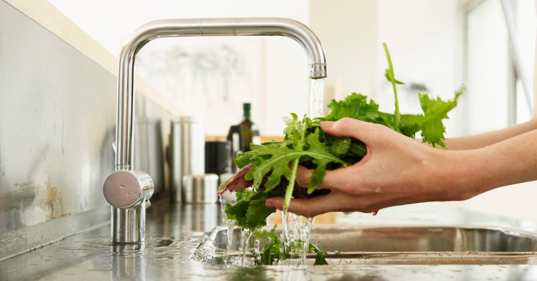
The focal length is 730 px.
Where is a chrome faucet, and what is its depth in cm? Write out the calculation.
Position in the image: (138, 182)
Edge pixels: (104, 195), (250, 18)
Size in the image = sqrt((250 - 104)^2 + (195 - 18)^2) = 229 px
Actual size ≈ 25.4 cm
Distance from the camera = focal length * actual size / size in the image = 730 * 25.4 / 229 = 81.0 cm
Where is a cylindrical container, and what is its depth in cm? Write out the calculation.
Position in the image: (185, 151)
Edge pixels: (178, 201), (190, 116)
Size in the image = sqrt((190 - 178)^2 + (201 - 116)^2) = 86 px
Actual size ≈ 20.7 cm
Distance from the camera = focal length * actual size / size in the image = 730 * 20.7 / 86 = 175.7 cm
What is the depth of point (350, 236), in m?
1.100
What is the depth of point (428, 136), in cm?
72.0
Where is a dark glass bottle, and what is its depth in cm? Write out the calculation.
Position in the image: (248, 130)
Edge pixels: (246, 103), (249, 150)
Size in the image = sqrt((249 - 246)^2 + (150 - 103)^2) = 47 px
Actual size ≈ 13.5 cm
Distance from the camera = focal length * actual size / size in the image = 730 * 13.5 / 47 = 209.7 cm
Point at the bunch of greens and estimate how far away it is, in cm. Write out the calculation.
Position in the image: (325, 148)
Edge pixels: (225, 208), (462, 87)
Size in the image = sqrt((462 - 225)^2 + (208 - 87)^2) = 266 px
Actual size ≈ 25.2 cm
Distance from the camera = focal length * actual size / size in the image = 730 * 25.2 / 266 = 69.2 cm
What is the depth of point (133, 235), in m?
0.826
